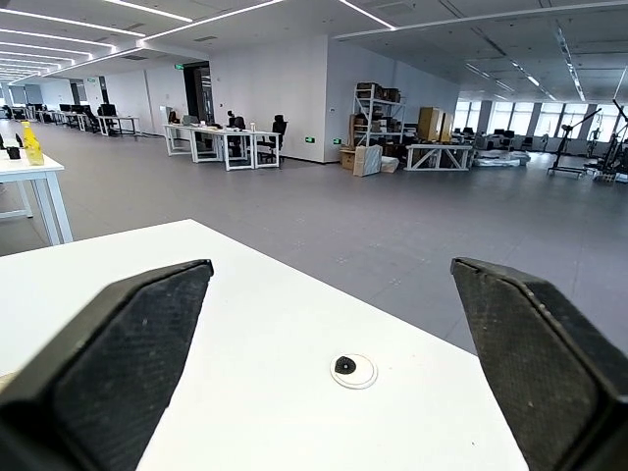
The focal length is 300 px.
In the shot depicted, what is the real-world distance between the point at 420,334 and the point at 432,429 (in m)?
0.142

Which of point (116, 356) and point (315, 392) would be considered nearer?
point (116, 356)

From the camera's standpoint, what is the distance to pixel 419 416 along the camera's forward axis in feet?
1.038

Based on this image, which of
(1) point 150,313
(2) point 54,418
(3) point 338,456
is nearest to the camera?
(2) point 54,418

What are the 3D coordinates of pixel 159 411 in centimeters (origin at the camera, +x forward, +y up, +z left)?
(7.4, -4.0, 4.2)

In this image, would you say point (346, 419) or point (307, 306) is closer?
point (346, 419)

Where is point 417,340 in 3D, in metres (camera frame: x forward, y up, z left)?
(0.419, -0.126, -0.127)

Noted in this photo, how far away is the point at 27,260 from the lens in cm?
56.3

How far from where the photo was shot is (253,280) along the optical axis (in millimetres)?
546

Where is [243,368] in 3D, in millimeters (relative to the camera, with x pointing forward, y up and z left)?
(356, -142, 99)

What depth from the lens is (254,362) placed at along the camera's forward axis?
365 mm

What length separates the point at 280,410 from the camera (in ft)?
1.023

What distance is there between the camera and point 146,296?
0.069 m

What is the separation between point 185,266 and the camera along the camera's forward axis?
0.088 m

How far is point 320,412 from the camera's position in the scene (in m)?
0.315

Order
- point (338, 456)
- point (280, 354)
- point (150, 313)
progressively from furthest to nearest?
1. point (280, 354)
2. point (338, 456)
3. point (150, 313)

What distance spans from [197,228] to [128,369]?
0.775m

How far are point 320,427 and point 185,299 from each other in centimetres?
27.4

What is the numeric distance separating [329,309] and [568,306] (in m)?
0.424

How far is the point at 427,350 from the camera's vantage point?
0.400 meters

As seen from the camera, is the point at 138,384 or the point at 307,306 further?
the point at 307,306

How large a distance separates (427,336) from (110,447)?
0.419 m

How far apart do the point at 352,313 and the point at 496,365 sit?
401 millimetres
